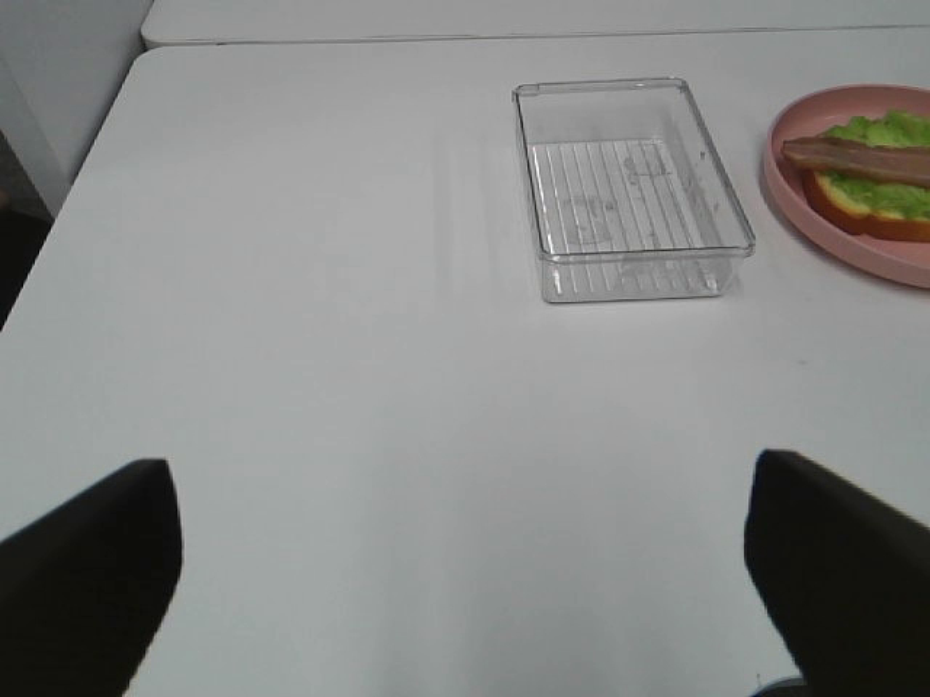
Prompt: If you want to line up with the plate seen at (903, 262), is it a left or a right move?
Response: right

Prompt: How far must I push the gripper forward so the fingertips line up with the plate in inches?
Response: 13.2

